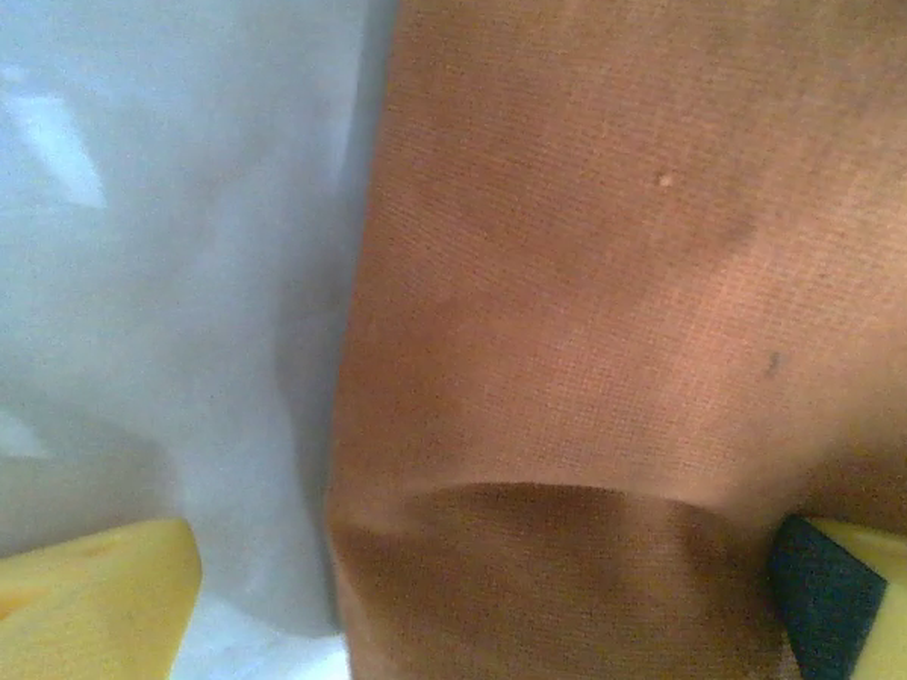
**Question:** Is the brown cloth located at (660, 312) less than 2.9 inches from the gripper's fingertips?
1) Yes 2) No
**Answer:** 1)

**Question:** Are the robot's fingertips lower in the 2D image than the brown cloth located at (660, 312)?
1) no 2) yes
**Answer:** 2)

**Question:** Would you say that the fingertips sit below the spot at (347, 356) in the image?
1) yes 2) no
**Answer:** 1)

